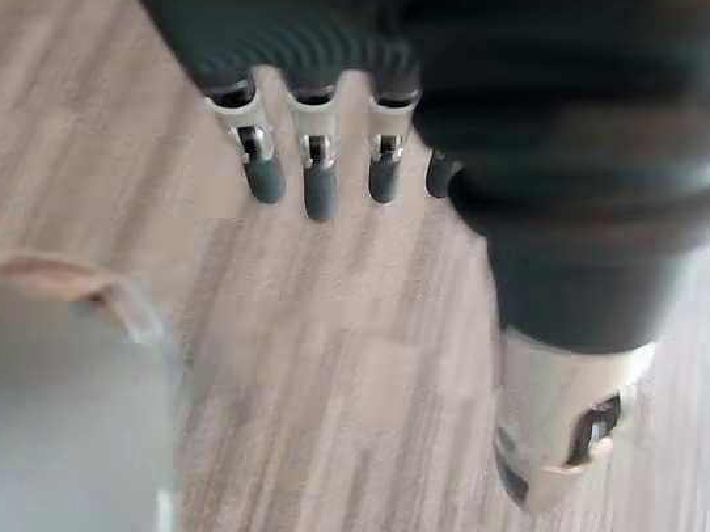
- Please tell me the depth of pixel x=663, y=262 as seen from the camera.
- Maybe 0.094 m.
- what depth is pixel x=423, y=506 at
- Looks like 0.644 m.
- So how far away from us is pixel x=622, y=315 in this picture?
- 0.098 m from the camera.
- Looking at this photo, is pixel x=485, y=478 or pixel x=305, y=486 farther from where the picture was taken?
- Pixel x=485, y=478 is further.
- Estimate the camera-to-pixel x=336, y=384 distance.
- Looks like 0.616 m.
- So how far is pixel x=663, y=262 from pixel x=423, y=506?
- Around 0.688 m, point to point.
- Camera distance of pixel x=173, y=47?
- The camera is 0.112 m from pixel x=173, y=47.
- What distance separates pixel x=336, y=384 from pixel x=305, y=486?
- It comes to 0.154 m.
